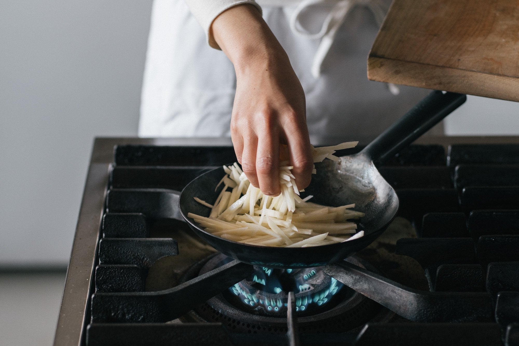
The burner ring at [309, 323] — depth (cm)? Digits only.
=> 67.5
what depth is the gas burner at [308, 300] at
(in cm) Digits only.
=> 70.7
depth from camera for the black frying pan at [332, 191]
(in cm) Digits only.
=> 83.6
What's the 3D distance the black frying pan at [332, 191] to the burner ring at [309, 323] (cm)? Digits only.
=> 20.7
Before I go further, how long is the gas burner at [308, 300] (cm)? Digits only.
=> 21.1
